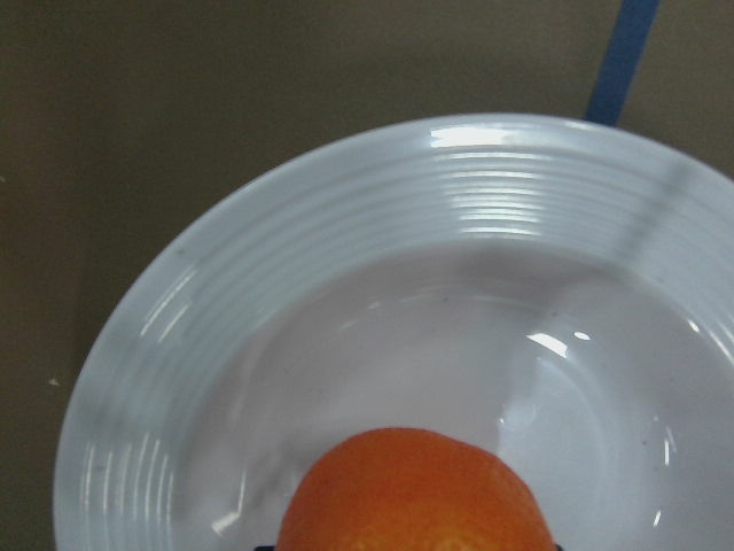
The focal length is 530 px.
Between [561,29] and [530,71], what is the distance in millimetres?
14

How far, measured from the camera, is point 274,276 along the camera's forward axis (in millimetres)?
124

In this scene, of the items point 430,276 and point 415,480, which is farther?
point 430,276

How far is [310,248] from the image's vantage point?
12.2cm

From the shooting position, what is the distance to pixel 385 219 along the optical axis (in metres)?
0.12

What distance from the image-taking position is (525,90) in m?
0.15

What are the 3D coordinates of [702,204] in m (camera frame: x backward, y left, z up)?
(-0.122, -0.077, 0.017)

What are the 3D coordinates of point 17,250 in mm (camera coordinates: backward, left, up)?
(-153, 100, 8)

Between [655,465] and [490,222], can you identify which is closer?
[490,222]

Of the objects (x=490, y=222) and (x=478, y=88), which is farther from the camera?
(x=478, y=88)

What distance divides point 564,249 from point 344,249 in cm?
5.3

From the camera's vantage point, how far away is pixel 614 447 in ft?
0.53

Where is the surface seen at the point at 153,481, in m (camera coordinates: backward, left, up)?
(-0.136, 0.055, -0.052)

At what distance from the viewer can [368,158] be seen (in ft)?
0.38

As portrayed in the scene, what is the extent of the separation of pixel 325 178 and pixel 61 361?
104mm

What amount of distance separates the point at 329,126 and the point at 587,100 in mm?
73

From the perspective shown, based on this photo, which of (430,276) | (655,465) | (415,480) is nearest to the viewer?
(415,480)

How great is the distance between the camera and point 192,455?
0.14m

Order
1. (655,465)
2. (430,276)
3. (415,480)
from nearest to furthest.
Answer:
(415,480)
(430,276)
(655,465)

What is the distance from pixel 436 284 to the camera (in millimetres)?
138

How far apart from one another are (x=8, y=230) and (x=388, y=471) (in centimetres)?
12.6

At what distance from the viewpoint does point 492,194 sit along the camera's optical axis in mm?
121

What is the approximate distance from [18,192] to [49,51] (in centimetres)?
4.0
